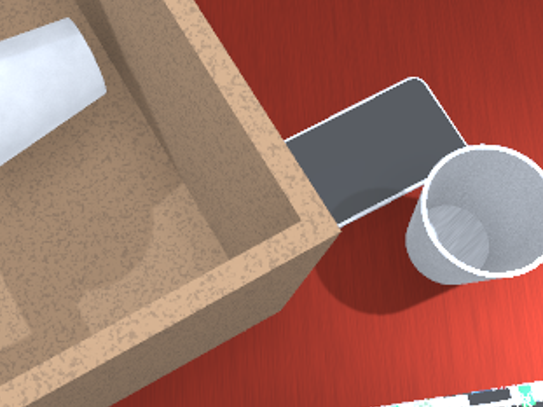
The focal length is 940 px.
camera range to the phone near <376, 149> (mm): 688
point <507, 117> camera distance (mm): 715
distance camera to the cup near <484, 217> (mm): 679
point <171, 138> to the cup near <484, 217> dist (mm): 224
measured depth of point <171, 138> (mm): 626
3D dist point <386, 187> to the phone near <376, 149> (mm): 29
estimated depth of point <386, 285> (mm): 669
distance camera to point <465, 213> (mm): 686
